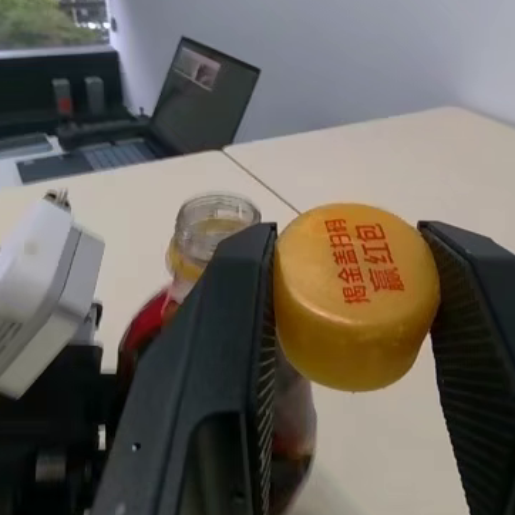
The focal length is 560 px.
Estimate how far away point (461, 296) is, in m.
0.08
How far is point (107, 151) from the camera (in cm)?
106.7
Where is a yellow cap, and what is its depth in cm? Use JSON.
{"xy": [356, 293], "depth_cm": 8.3}
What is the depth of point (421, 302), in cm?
8.3
